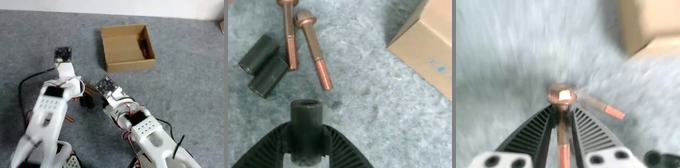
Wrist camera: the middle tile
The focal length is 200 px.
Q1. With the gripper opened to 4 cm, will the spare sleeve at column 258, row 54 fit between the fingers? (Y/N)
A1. Y

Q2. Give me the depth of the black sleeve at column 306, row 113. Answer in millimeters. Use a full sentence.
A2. From the viewpoint of this photo, the black sleeve at column 306, row 113 is 111 mm away.

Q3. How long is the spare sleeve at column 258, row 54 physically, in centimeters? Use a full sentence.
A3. A ruler laid along the spare sleeve at column 258, row 54 would read about 3.6 cm.

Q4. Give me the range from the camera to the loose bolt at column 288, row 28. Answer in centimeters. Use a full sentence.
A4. The loose bolt at column 288, row 28 appears at a camera distance of 17.7 cm.

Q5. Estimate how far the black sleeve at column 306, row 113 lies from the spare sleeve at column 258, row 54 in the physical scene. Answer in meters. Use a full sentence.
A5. The segment joining the spare sleeve at column 258, row 54 and the black sleeve at column 306, row 113 has a length of 0.079 m.

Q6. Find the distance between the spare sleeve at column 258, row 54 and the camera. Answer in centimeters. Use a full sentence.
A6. Measured from the camera, the spare sleeve at column 258, row 54 is 16.2 cm away.

